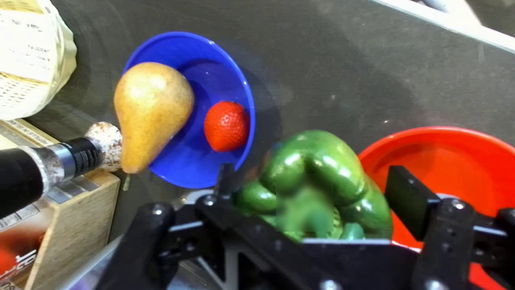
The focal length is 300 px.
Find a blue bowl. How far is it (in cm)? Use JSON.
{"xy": [186, 163], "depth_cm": 30.3}
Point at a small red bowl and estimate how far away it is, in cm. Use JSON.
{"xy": [460, 160], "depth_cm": 23.2}
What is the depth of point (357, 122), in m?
0.254
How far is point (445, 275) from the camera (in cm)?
7.2
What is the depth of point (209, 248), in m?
0.116
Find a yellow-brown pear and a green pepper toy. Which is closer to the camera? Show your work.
Yellow-brown pear: pixel (154, 99), depth ≈ 24.1 cm
Green pepper toy: pixel (314, 194), depth ≈ 13.7 cm
Compare the depths: 13.7 < 24.1
Closer to the camera: green pepper toy
